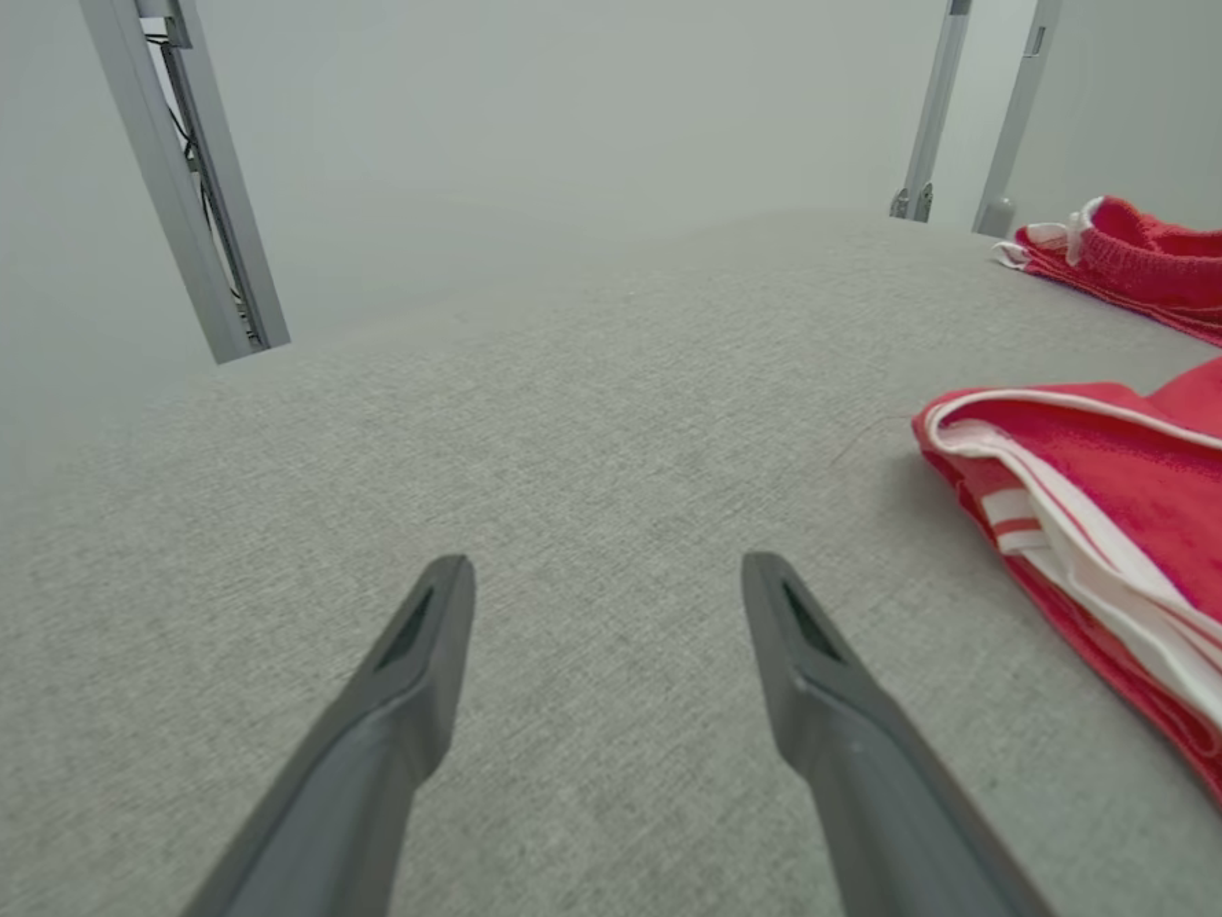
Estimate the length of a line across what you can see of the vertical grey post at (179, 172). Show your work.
Real size ≈ 6.6 cm
Edges: (146, 184), (234, 153)
Size in pixels = √((234 − 146)² + (184 − 153)²) = 93 px
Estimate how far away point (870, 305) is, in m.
0.317
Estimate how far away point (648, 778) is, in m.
0.127
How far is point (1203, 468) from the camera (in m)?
0.170
